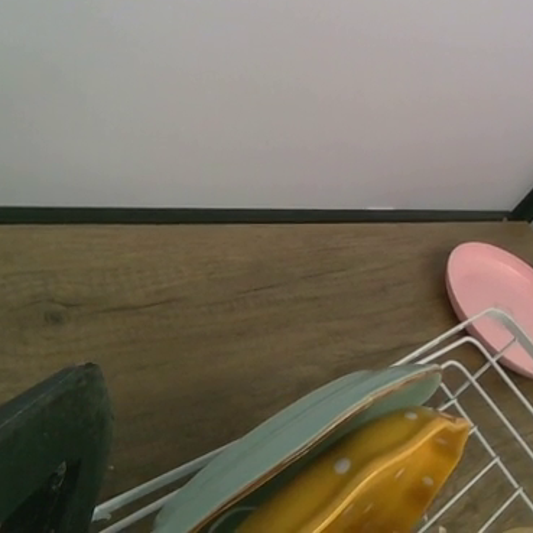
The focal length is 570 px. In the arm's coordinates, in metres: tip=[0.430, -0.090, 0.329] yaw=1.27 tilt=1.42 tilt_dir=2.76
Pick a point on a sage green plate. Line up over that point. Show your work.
Sage green plate: pixel (356, 399)
Going straight down, the gripper lands: below the picture
Offset right in the picture ≈ 0.061 m
Offset up in the picture ≈ 0.087 m
Picture right, in the arm's axes = (cos(yaw), sin(yaw)) = (cos(1.27), sin(1.27)) = (0.296, 0.955)
Picture up, in the arm's axes = (-sin(yaw), cos(yaw)) = (-0.955, 0.296)
Move = offset right * picture right + offset up * picture up = 0.061 * (0.296, 0.955) + 0.087 * (-0.955, 0.296) = (-0.065, 0.084) m
Goal = tip + move = (0.430, -0.090) + (-0.065, 0.084) = (0.365, -0.006) m
Length of the move = sqrt((-0.065)^2 + 0.084^2) = 0.106 m
Lined up to begin with (within 0.02 m)? 0.106 >= 0.02, so no
